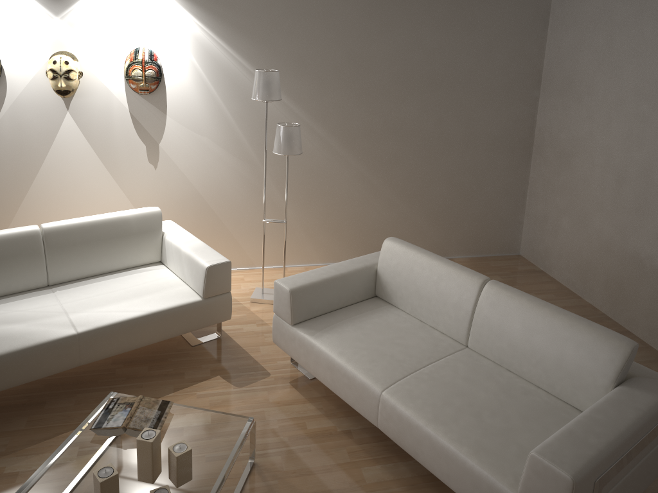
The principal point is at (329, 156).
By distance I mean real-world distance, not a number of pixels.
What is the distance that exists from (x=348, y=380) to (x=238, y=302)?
5.18 ft

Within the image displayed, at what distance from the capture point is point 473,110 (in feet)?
15.7

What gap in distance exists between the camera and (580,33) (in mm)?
4379

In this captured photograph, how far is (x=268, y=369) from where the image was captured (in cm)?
328

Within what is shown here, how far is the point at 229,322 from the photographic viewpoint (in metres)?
3.77

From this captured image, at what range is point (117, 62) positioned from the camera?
159 inches

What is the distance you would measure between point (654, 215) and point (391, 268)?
1.83m

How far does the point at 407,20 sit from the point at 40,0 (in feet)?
8.75

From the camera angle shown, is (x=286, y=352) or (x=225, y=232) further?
(x=225, y=232)

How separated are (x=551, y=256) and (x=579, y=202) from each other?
61cm

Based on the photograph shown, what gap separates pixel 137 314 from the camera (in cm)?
307

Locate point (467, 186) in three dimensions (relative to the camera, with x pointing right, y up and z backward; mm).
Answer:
(1213, -262, -4928)

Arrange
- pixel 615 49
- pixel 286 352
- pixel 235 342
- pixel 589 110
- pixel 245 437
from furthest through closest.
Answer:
pixel 589 110, pixel 615 49, pixel 235 342, pixel 286 352, pixel 245 437

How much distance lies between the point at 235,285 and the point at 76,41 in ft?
6.95

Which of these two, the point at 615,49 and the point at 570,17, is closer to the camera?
the point at 615,49

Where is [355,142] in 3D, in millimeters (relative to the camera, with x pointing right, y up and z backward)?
(218, 118, -4598)

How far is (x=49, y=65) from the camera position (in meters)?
3.87

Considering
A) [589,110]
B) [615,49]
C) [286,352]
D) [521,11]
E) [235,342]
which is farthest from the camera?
[521,11]

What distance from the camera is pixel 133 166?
13.9ft

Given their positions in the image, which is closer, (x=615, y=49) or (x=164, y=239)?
(x=164, y=239)

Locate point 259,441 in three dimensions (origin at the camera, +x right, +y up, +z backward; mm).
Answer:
(-334, -1369, -2697)

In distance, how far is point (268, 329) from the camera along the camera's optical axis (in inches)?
146

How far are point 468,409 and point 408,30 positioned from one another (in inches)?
117
